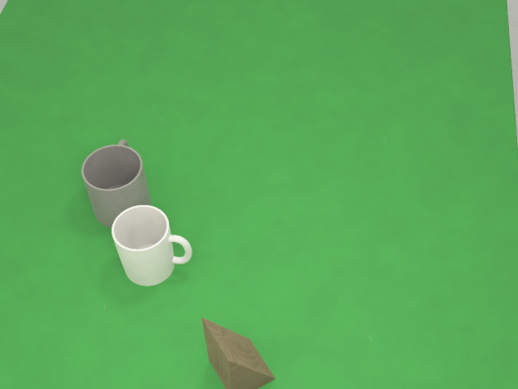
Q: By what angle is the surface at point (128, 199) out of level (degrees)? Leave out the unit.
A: 90
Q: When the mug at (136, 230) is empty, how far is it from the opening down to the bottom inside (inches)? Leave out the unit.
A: 3.4
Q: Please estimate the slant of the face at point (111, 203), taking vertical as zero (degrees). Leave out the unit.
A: 0
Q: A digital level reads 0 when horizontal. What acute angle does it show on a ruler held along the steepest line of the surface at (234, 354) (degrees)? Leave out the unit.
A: 61
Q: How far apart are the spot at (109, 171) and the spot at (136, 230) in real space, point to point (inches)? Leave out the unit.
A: 5.1
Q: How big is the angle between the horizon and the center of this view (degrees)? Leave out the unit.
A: 51
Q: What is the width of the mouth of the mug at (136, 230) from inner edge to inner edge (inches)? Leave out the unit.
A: 2.9
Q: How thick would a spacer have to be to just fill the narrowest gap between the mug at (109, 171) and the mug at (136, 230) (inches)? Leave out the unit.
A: 1.5
